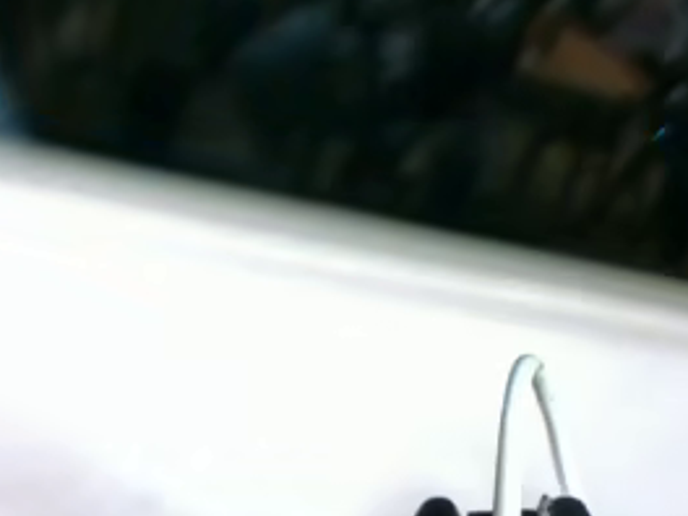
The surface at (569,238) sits 24.5 in from the camera.
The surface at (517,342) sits 24.0 in from the camera.
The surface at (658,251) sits 25.0 in from the camera.
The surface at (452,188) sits 23.4 in from the camera.
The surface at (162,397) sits 24.0 in from the camera.
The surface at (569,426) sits 25.9 in from the camera.
